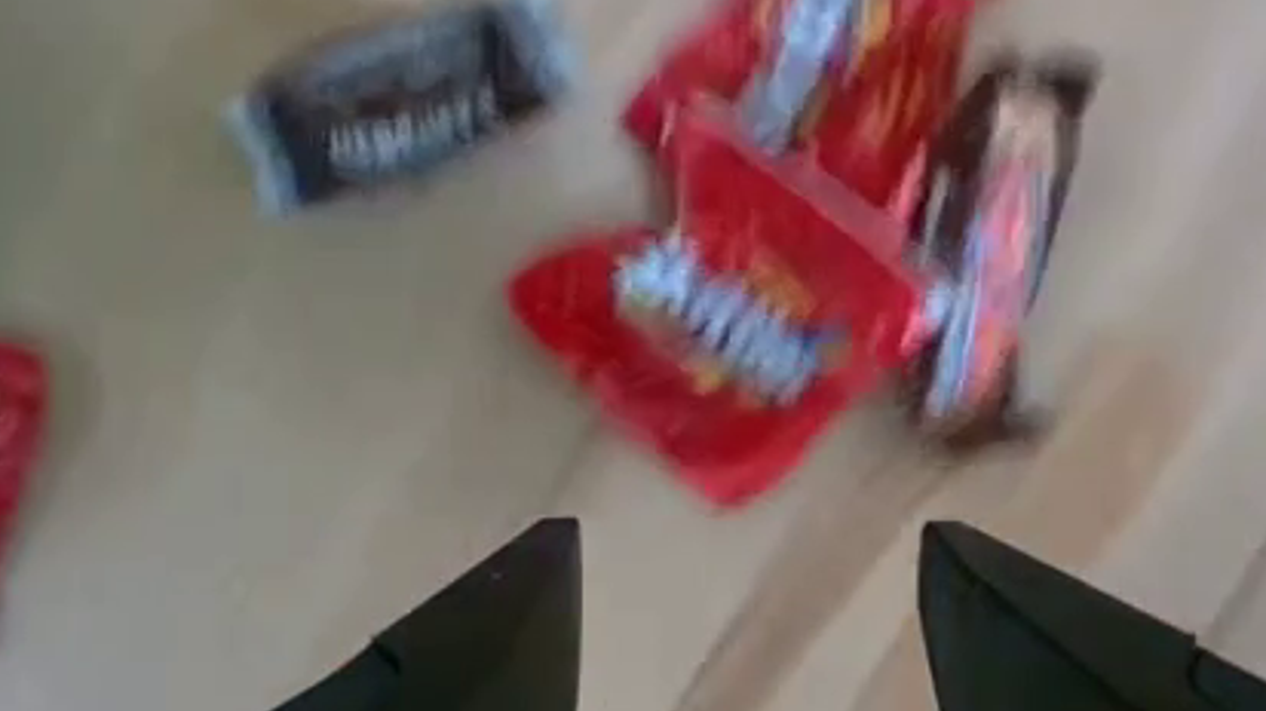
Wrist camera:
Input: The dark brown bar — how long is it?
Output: The estimate for the length of the dark brown bar is 6.8 cm.
